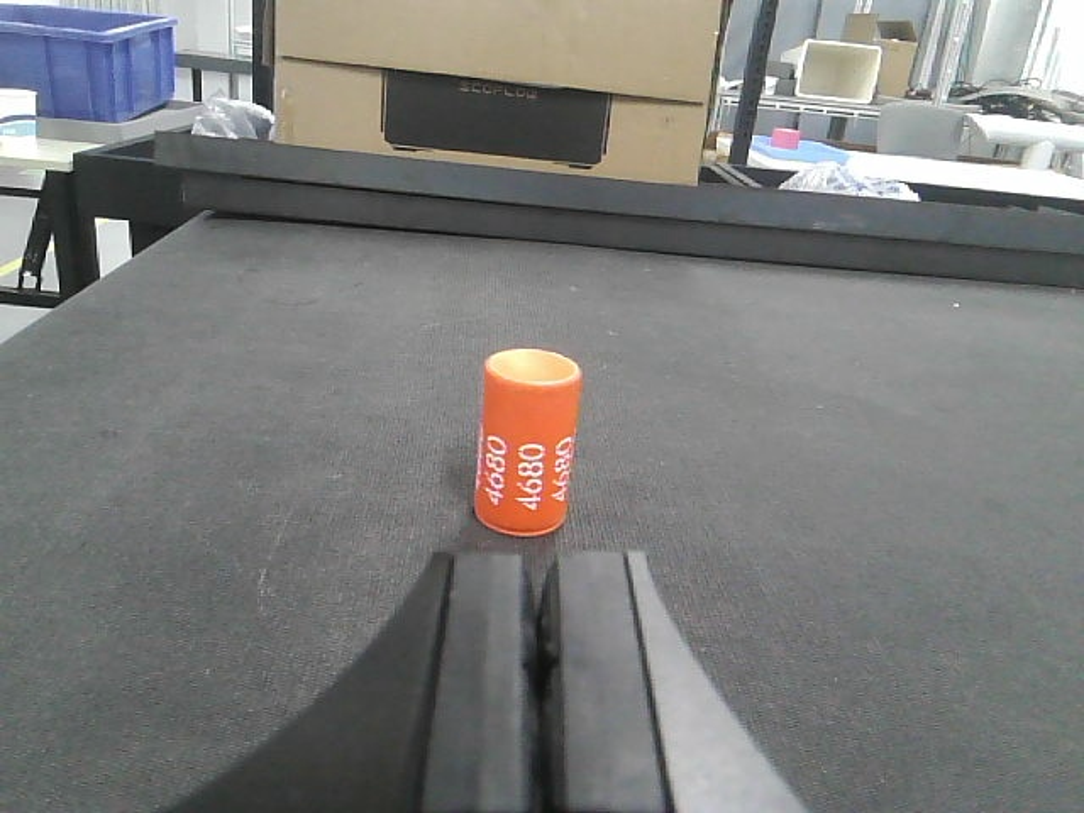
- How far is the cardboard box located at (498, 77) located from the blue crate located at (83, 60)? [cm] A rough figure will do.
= 81
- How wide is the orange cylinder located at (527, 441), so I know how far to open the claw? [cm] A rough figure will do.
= 5
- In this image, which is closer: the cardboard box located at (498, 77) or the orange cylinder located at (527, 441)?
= orange cylinder
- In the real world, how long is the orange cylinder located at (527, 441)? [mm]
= 89
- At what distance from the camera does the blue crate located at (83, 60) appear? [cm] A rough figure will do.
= 131
